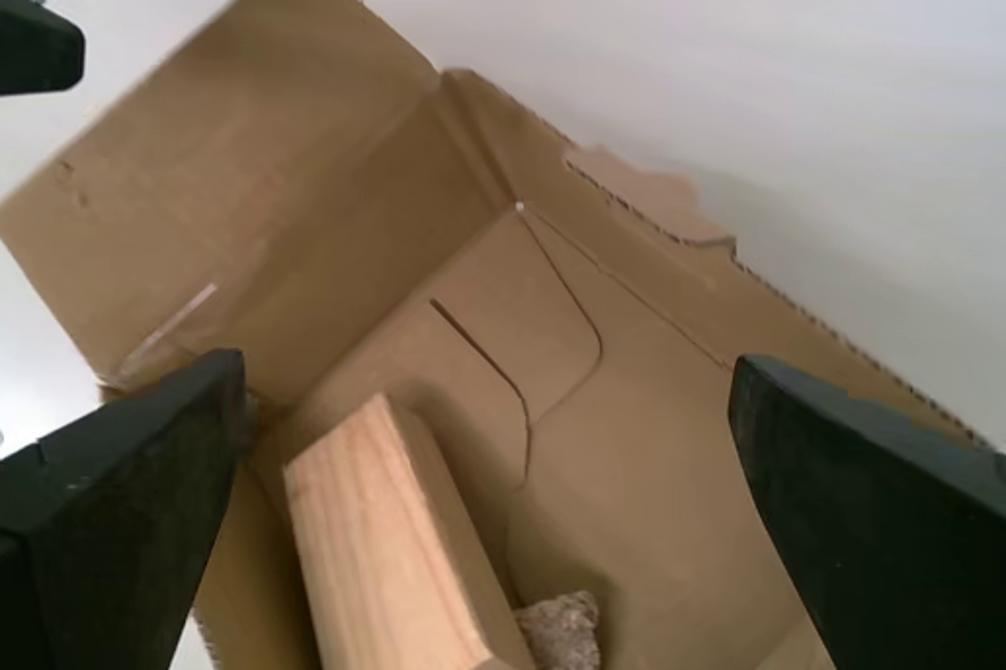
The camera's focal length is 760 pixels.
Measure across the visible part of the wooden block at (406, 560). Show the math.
Physical span ≈ 6.7 cm
Endpoints: (306, 582), (478, 545)
Span in pixels = √((478 − 306)² + (582 − 545)²) = 176 px
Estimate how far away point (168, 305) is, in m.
0.307
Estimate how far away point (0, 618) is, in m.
0.055
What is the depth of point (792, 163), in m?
0.352
